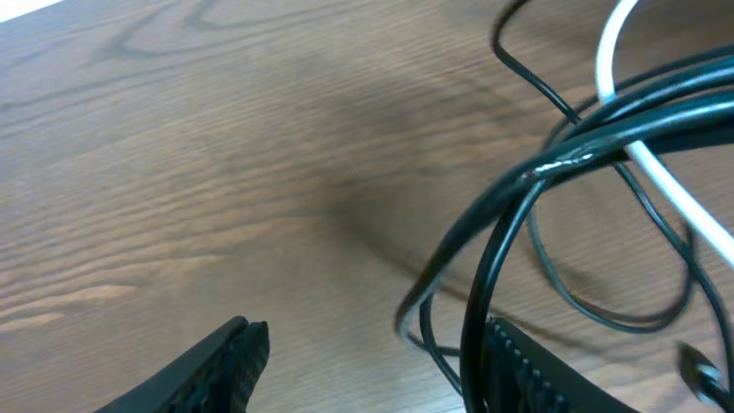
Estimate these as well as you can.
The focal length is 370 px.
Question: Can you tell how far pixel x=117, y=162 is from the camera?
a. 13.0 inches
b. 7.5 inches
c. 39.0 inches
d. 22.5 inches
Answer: a. 13.0 inches

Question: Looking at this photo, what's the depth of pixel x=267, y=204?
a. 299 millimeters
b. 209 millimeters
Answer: a. 299 millimeters

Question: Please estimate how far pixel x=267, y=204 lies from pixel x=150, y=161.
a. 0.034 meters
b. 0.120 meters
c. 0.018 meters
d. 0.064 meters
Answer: b. 0.120 meters

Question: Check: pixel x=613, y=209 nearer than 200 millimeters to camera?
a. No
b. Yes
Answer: a. No

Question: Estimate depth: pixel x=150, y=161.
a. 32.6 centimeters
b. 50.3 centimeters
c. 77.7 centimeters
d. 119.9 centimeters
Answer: a. 32.6 centimeters

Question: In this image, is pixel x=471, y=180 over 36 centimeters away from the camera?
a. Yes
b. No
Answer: b. No

